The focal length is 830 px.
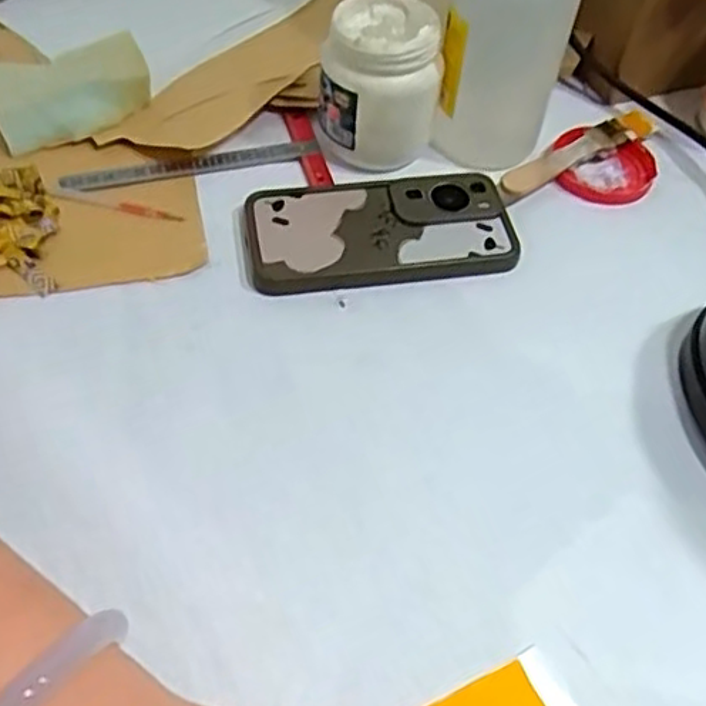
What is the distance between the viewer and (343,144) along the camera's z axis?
52.9cm

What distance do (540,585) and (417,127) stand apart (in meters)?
0.290

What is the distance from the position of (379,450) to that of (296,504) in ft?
0.169

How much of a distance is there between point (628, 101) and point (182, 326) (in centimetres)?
37.4

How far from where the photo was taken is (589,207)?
539 mm

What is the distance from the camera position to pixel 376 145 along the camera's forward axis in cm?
53.1

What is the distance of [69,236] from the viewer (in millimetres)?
499

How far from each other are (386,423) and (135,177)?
9.40 inches

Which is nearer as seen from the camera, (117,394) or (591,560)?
(591,560)

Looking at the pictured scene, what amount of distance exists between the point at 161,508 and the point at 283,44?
356 millimetres

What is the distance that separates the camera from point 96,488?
16.11 inches

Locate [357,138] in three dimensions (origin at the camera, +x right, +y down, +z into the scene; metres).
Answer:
(0.003, -0.136, 0.518)

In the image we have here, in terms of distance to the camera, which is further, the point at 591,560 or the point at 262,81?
the point at 262,81

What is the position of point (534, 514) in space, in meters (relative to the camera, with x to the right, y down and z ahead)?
(0.090, 0.079, 0.412)

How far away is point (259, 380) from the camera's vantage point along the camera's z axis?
1.469ft

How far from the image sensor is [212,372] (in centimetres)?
44.9

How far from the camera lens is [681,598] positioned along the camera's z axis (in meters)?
0.385

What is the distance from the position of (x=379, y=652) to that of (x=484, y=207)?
0.909 feet

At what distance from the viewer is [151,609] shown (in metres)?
0.373

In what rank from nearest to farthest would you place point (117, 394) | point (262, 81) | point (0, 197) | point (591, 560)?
1. point (591, 560)
2. point (117, 394)
3. point (0, 197)
4. point (262, 81)

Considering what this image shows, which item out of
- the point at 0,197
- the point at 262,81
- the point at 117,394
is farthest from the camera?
the point at 262,81

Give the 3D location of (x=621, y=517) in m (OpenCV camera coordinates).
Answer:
(0.132, 0.080, 0.411)

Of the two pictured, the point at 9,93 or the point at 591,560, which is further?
the point at 9,93
